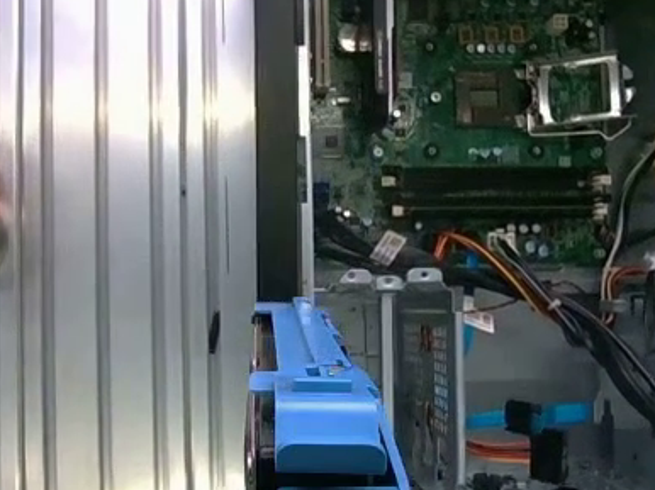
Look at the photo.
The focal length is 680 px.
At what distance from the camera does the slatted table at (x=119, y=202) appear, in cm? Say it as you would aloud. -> forty-eight centimetres
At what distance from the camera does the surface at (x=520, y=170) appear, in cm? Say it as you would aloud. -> forty-nine centimetres
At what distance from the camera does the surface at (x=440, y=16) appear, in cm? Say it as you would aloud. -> fifty centimetres
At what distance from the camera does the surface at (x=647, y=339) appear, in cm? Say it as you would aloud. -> forty-two centimetres
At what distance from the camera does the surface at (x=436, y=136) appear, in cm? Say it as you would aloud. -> forty-nine centimetres
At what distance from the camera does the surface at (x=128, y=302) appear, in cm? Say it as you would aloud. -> forty-seven centimetres
